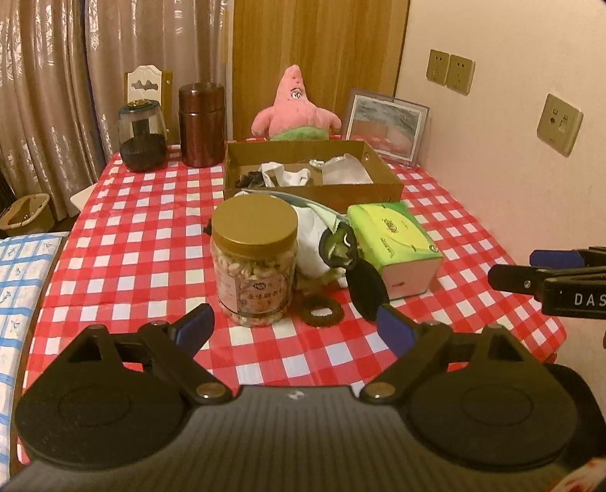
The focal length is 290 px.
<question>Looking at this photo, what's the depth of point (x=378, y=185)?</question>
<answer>Approximately 510mm.</answer>
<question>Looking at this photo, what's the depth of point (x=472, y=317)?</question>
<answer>Approximately 373mm.</answer>
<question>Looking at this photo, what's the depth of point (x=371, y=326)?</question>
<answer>Approximately 360mm.</answer>
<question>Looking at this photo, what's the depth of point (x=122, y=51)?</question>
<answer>Approximately 1052mm.</answer>
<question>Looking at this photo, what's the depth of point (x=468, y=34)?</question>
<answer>Approximately 449mm.</answer>
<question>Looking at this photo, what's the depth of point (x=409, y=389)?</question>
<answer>Approximately 62mm.</answer>
